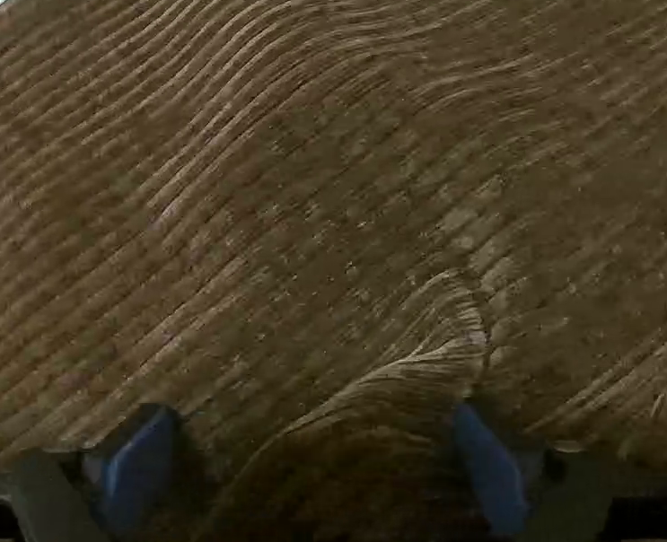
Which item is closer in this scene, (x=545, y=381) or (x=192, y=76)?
(x=545, y=381)

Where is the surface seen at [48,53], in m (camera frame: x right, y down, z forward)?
(-0.088, -0.067, 0.185)

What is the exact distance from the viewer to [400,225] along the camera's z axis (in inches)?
6.42

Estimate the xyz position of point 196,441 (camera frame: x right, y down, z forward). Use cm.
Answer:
(-3.1, 3.8, 14.5)

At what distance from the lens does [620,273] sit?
0.16 metres

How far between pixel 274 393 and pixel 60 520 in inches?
3.04

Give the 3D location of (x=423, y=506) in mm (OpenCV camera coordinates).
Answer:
(20, 52, 140)

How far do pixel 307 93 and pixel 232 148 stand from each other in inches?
0.96

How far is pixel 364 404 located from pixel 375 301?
0.03 metres

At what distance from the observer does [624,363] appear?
0.15 m

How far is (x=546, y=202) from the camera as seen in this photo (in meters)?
0.16

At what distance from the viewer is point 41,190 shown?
0.557 ft

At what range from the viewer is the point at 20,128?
0.18 metres

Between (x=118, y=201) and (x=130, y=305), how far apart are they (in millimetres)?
29

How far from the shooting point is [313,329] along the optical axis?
0.16m

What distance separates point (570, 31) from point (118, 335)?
153 mm

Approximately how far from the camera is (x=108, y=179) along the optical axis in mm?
170

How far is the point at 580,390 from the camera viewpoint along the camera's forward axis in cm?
15.4

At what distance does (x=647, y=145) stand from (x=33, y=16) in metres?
0.19

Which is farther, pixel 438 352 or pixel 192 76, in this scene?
pixel 192 76
